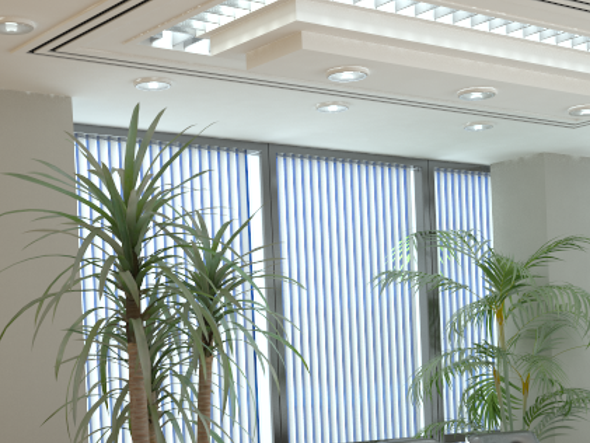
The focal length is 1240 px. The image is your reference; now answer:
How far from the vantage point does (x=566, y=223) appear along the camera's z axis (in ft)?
33.7

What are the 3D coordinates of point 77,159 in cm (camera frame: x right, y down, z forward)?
(-146, -41, 852)

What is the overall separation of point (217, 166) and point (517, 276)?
2.38 m

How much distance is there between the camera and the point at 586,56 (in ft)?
23.5

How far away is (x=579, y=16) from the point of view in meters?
6.34

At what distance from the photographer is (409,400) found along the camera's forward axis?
1002 cm

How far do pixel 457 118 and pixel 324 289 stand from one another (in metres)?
1.78

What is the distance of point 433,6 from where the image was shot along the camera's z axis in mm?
6192

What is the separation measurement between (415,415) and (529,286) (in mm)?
1420

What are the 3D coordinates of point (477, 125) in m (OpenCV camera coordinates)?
(1.28, -0.66, 8.90)

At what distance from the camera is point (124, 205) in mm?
3379

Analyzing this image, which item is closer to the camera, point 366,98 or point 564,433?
point 366,98

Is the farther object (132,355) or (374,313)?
(374,313)

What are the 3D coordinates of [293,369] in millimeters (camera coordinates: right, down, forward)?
(-11, 1124, 9394)

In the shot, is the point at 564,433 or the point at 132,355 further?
the point at 564,433

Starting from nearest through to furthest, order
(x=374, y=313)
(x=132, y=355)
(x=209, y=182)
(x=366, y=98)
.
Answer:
(x=132, y=355), (x=366, y=98), (x=209, y=182), (x=374, y=313)

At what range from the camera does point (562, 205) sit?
33.7ft

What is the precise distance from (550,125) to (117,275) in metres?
6.09

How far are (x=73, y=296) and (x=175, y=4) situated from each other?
2232 mm

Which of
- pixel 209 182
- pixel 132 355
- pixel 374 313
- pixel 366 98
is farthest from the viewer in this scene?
pixel 374 313

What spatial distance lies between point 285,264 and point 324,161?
915mm

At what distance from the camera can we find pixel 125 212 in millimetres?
3391

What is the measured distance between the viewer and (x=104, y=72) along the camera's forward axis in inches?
279
